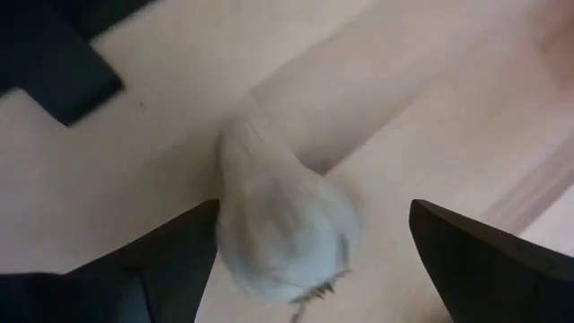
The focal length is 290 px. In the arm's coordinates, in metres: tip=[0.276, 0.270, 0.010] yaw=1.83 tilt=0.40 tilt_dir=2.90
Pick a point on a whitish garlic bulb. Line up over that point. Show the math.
Whitish garlic bulb: at (282, 223)
Going straight down, the gripper lands at: (317, 213)
Offset right in the picture: about -0.015 m
Offset up in the picture: about 0.000 m
Picture right, in the arm's axes = (cos(yaw), sin(yaw)) = (cos(1.83), sin(1.83)) = (-0.256, 0.967)
Picture up, in the arm's axes = (-sin(yaw), cos(yaw)) = (-0.967, -0.256)
Move = offset right * picture right + offset up * picture up = -0.015 * (-0.256, 0.967) + 0.000 * (-0.967, -0.256) = (0.004, -0.015) m
Goal = tip + move = (0.276, 0.270) + (0.004, -0.015) = (0.280, 0.255) m
Length of the move = sqrt(0.004^2 + (-0.015)^2) = 0.016 m
Lined up already (within 0.02 m)? 0.016 < 0.02, so yes
